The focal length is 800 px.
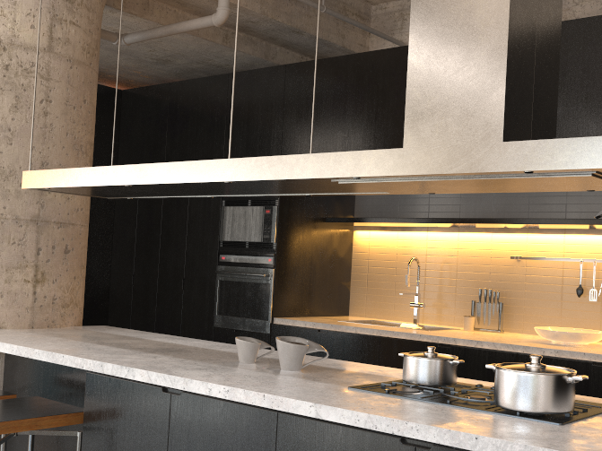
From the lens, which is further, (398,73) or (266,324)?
(266,324)

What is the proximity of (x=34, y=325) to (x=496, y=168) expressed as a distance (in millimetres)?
3070

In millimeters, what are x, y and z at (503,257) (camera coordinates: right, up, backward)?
(1607, -256, -6212)

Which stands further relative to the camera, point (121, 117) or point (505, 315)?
point (121, 117)

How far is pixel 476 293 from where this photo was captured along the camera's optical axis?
6.35m

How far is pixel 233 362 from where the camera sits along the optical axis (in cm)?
344

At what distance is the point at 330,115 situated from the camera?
6191mm

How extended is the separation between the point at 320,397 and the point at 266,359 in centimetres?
103

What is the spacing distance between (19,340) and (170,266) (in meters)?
3.42

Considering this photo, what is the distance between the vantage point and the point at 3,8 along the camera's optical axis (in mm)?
4471

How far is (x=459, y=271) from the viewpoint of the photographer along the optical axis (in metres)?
6.47

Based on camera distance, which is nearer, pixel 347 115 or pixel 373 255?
pixel 347 115

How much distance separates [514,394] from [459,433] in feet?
1.15

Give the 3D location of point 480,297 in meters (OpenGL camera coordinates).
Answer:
(1.41, -0.56, -6.16)

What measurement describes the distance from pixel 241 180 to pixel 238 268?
367cm

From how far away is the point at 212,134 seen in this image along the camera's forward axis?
23.3 ft

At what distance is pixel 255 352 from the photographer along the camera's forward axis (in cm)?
344

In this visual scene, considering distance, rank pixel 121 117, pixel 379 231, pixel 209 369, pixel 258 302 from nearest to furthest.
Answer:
pixel 209 369 → pixel 258 302 → pixel 379 231 → pixel 121 117

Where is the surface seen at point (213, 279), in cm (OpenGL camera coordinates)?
(-76, -47, -694)

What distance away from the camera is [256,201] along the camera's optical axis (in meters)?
6.67

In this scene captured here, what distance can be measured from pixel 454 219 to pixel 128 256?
3.31 meters

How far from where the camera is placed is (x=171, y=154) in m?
7.44

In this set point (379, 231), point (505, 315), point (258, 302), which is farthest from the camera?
point (379, 231)
